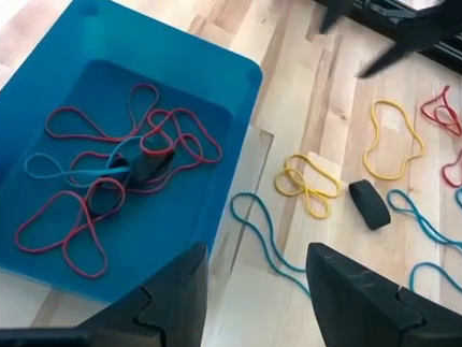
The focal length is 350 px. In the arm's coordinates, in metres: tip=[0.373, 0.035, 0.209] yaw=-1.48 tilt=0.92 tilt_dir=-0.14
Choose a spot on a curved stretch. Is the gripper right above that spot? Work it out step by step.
Curved stretch: pixel (314, 193)
Going straight down, the gripper lands at: (168, 345)
Gap right in the picture ≈ 0.143 m
Gap up in the picture ≈ 0.157 m
Picture right, in the arm's axes = (cos(yaw), sin(yaw)) = (cos(-1.48), sin(-1.48)) = (0.091, -0.996)
Picture up, in the arm's axes = (-sin(yaw), cos(yaw)) = (0.996, 0.091)
Move = gap right × picture right + gap up × picture up = 0.143 × (0.091, -0.996) + 0.157 × (0.996, 0.091) = (0.169, -0.128) m
Goal = tip + move = (0.373, 0.035) + (0.169, -0.128) = (0.542, -0.093) m
Length of the move = √(0.169² + (-0.128)²) = 0.212 m
Lined up (within 0.02 m)? 0.212 ≥ 0.02, so no
